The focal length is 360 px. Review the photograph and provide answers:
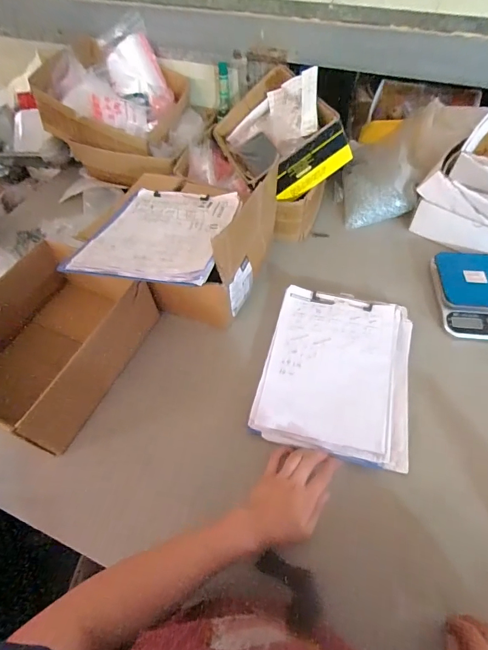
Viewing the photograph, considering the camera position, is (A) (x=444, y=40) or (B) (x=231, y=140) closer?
(A) (x=444, y=40)

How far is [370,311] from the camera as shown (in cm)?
69.6

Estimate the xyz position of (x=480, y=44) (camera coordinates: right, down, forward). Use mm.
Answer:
(449, -533, 687)

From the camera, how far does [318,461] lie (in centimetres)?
54.2

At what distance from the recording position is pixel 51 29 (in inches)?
39.42

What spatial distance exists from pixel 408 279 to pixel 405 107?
48.3cm

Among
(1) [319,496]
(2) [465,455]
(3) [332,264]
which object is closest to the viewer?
(1) [319,496]

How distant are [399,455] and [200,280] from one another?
40.1 centimetres

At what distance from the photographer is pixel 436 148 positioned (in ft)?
2.712

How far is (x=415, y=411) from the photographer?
2.003 ft

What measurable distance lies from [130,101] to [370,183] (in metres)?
0.629

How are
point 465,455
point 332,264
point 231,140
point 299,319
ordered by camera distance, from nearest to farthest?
point 465,455, point 299,319, point 332,264, point 231,140

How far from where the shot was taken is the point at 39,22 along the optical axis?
1.005 m

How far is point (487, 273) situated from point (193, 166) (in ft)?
2.221

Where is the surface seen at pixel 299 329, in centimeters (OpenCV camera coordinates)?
(10.5, 0.9, 68.7)

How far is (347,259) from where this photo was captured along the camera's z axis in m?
0.802

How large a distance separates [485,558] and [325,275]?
536 mm

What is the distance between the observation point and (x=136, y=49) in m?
0.919

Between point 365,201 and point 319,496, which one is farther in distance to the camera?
point 365,201

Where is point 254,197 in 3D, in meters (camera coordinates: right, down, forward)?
(0.017, -0.218, 0.619)

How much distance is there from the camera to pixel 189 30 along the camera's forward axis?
2.816 ft

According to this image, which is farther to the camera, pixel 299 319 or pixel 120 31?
pixel 120 31

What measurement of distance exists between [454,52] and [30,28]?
1.112 m
